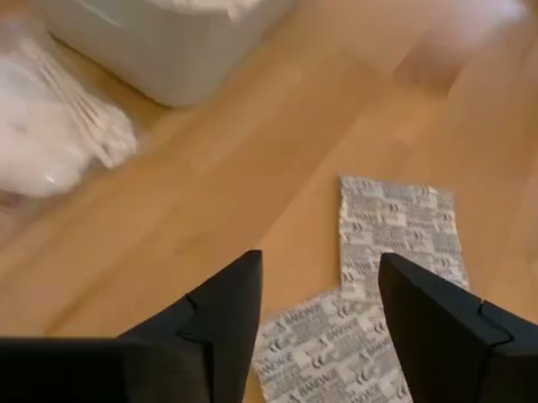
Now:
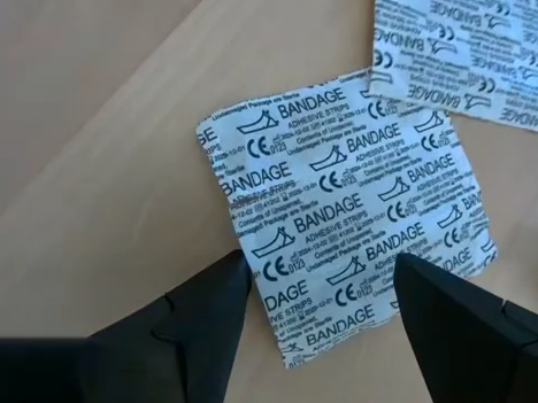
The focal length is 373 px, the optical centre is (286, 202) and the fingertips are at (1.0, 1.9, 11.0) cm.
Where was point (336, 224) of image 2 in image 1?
[324, 389]
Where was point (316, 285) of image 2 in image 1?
out of view
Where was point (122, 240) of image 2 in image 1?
out of view
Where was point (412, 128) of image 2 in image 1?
[367, 319]
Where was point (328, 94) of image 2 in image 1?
[313, 307]
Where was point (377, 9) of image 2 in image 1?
[341, 251]
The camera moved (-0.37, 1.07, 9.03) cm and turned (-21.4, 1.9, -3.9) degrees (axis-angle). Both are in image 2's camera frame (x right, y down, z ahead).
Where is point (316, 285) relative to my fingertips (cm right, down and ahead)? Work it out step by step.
In image 1: out of view, so can't triangulate
Depth by eye ~ 10.6 cm
Right of the camera = (x - centre x) * depth / focal length = (316 - 286) * 10.6 / 373 = 0.9 cm
Down from the camera = (y - centre y) * depth / focal length = (285 - 202) * 10.6 / 373 = 2.4 cm
From the fingertips = (right, down, depth) - fingertips = (0.9, 2.4, 10.6) - (1.0, 1.9, 11.0) = (-0.1, 0.5, -0.4) cm
Between the fingers? yes
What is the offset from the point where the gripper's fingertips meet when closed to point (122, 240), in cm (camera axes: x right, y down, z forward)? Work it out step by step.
In image 1: out of view, so can't triangulate
Depth by eye ~ 9.2 cm
Right of the camera = (x - centre x) * depth / focal length = (122 - 286) * 9.2 / 373 = -4.0 cm
Down from the camera = (y - centre y) * depth / focal length = (240 - 202) * 9.2 / 373 = 0.9 cm
From the fingertips = (right, down, depth) - fingertips = (-4.0, 0.9, 9.2) - (1.0, 1.9, 11.0) = (-5.0, -1.0, -1.8) cm
Between the fingers? no
